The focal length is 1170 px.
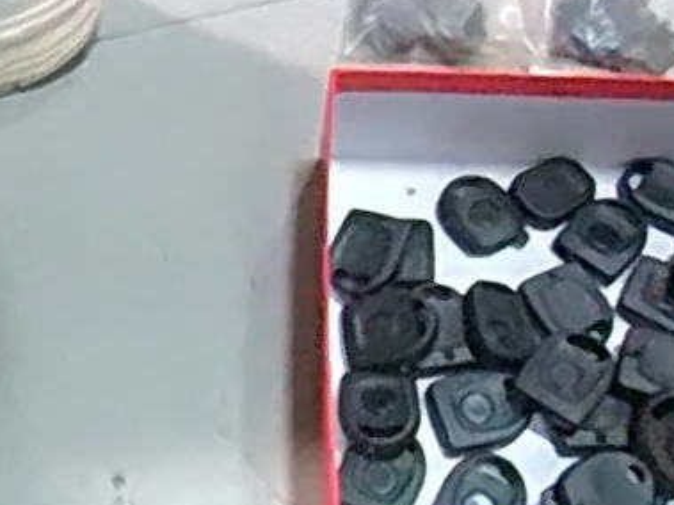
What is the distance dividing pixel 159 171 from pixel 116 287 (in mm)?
64

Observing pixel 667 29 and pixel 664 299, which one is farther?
pixel 667 29

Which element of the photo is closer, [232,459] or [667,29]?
[232,459]

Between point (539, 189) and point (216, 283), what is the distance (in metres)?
0.149

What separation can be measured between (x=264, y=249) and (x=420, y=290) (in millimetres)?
70

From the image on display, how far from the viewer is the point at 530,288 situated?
1.626 ft

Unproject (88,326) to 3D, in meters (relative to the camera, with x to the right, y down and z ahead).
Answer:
(-0.104, 0.031, 0.484)

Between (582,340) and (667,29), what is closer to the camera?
(582,340)

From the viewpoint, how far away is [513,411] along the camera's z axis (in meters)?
0.468

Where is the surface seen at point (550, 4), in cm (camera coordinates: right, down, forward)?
(10.2, -12.0, 58.0)

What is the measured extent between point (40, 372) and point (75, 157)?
4.27 inches

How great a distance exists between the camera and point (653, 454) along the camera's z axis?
456mm

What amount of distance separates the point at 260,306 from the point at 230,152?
0.268 feet

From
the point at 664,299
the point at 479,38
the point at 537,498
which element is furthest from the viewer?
the point at 479,38

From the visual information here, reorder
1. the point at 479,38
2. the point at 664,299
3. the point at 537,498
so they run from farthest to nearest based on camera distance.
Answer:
the point at 479,38 > the point at 664,299 > the point at 537,498

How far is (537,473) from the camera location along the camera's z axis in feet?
1.500

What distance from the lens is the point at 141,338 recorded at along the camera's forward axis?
1.577 ft

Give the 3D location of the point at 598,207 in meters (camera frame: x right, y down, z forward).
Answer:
(0.113, -0.020, 0.524)

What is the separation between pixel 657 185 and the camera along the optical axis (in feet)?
1.748

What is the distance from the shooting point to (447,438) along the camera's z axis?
18.30 inches

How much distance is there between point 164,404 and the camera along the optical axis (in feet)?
1.525

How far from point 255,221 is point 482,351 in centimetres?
11.4

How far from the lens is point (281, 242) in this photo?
50.6 cm
